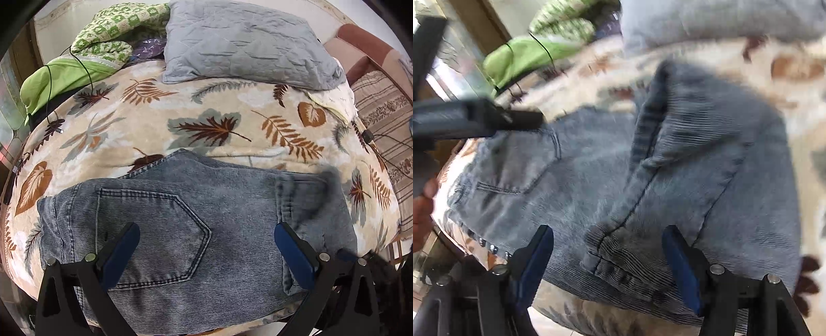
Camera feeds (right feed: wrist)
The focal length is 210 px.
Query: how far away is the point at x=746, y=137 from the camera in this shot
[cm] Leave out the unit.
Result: 16.7
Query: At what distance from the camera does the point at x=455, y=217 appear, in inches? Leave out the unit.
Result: 11.0
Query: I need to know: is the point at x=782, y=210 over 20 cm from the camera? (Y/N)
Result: N
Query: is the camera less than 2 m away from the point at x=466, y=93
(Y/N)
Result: Y
